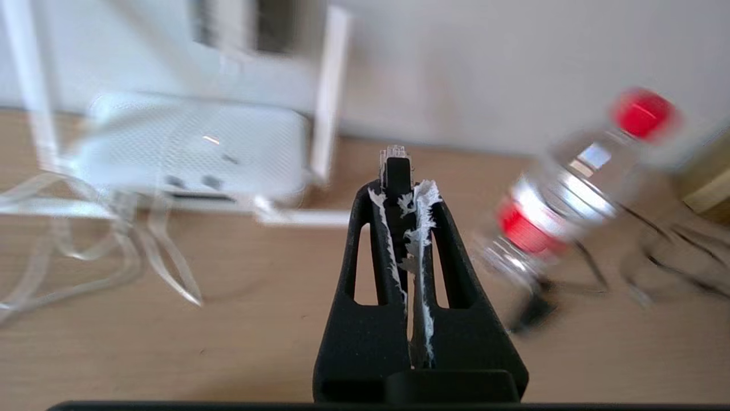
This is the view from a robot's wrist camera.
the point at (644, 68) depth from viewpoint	45.0 centimetres.
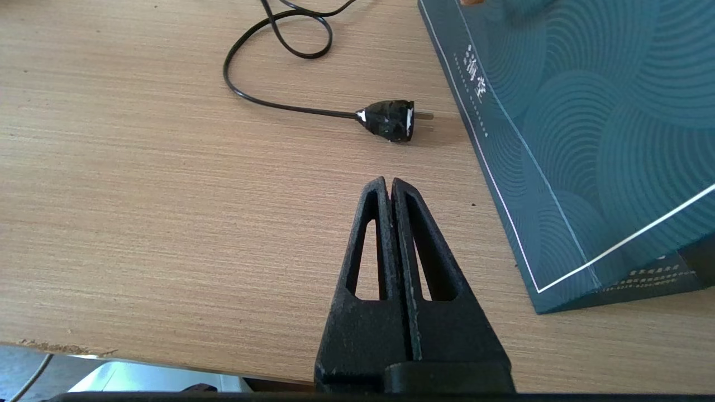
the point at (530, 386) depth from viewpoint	20.0 centimetres.
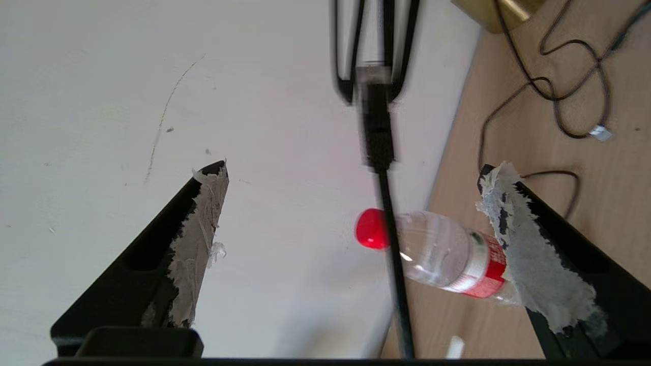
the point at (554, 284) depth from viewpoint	7.7 centimetres.
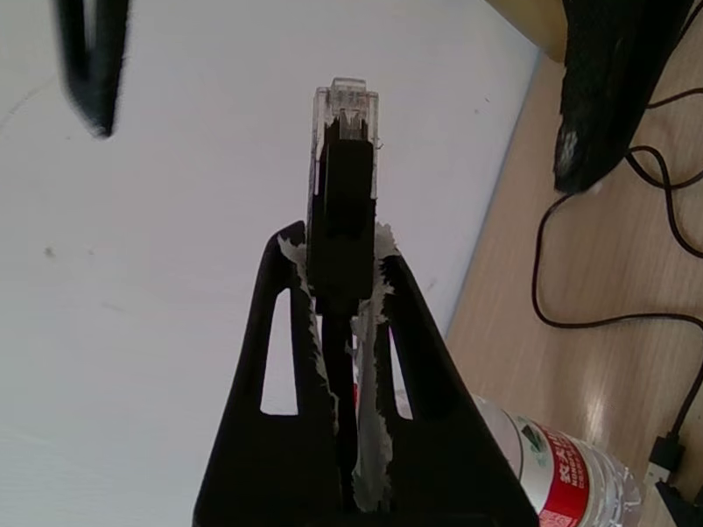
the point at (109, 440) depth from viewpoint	37.0 centimetres.
